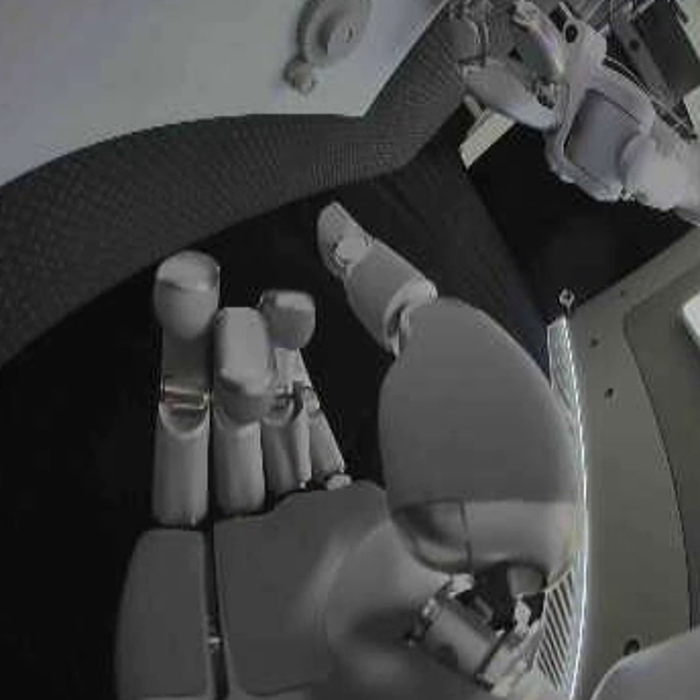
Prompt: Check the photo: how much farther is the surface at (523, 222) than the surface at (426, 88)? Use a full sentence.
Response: With the surface at (426, 88) set to zero depth, the surface at (523, 222) sits at 216.1 centimetres.

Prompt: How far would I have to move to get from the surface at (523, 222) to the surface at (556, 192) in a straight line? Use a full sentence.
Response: Going straight from the surface at (523, 222) to the surface at (556, 192) covers 47.1 centimetres.

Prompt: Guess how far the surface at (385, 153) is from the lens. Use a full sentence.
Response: The range from the camera to the surface at (385, 153) is 50.1 centimetres.

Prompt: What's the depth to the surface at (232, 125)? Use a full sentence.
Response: The distance from the camera to the surface at (232, 125) is 17.2 centimetres.

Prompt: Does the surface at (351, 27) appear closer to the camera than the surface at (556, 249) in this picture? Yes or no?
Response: yes

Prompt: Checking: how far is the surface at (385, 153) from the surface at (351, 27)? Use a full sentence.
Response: The real-world distance between the surface at (385, 153) and the surface at (351, 27) is approximately 40.1 centimetres.

